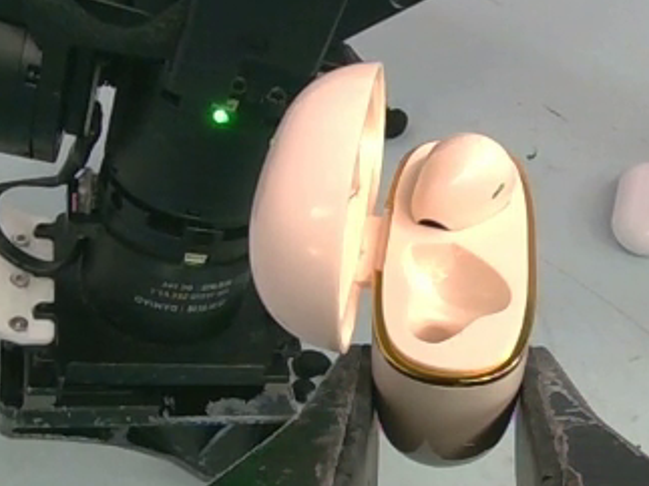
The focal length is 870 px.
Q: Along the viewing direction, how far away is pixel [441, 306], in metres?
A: 0.119
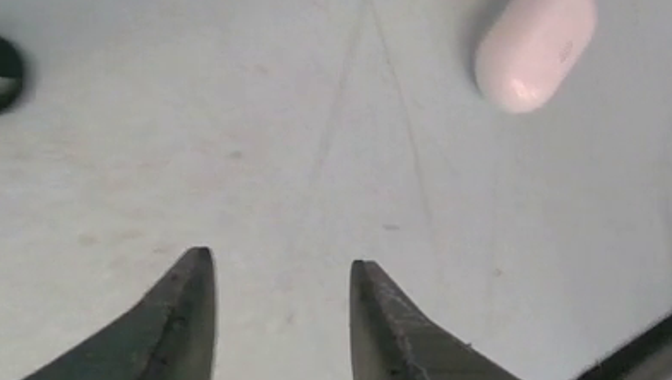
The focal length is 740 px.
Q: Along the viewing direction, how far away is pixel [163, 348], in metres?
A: 0.102
